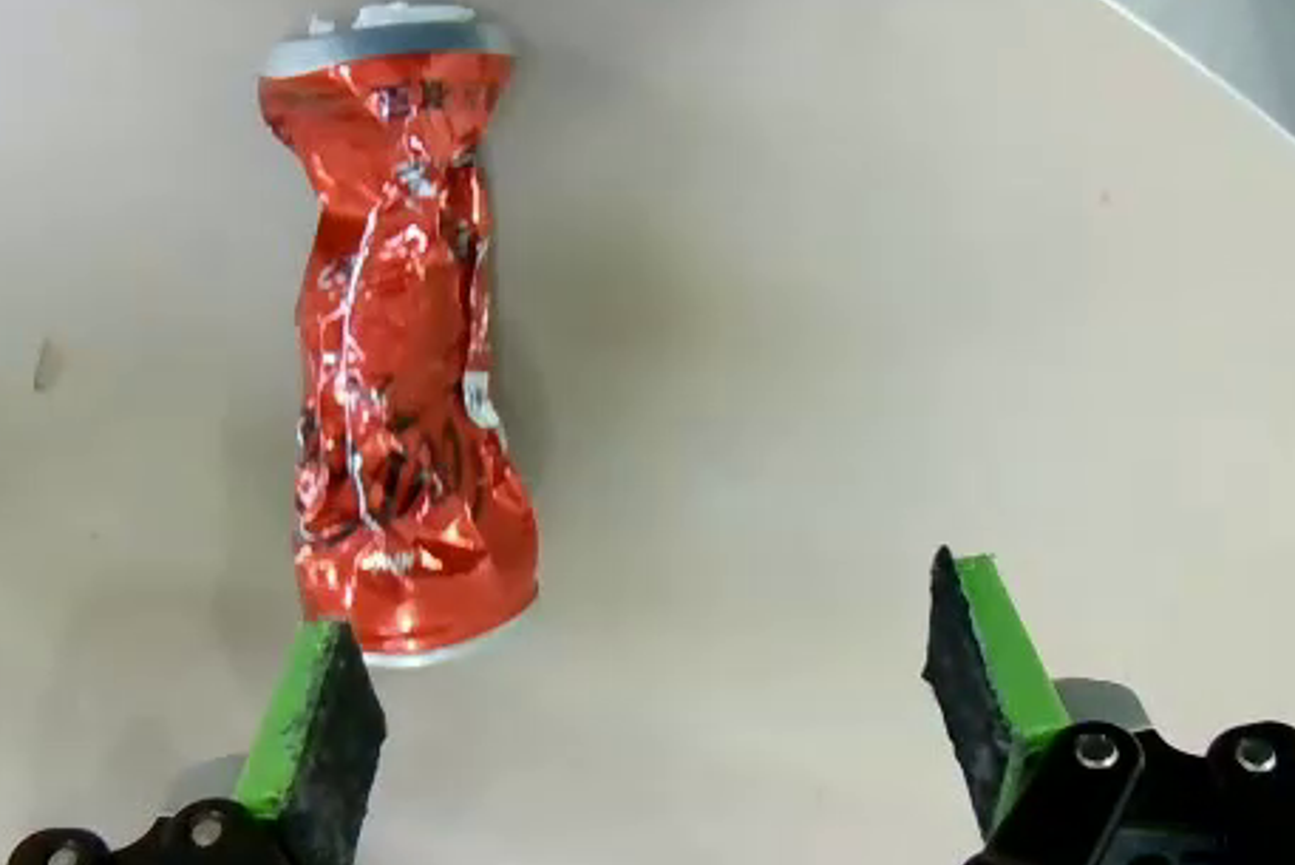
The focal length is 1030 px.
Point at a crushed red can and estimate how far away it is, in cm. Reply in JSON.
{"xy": [415, 537], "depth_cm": 18.9}
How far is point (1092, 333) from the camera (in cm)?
24.7
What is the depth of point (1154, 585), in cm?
26.4
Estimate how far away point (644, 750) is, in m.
0.254
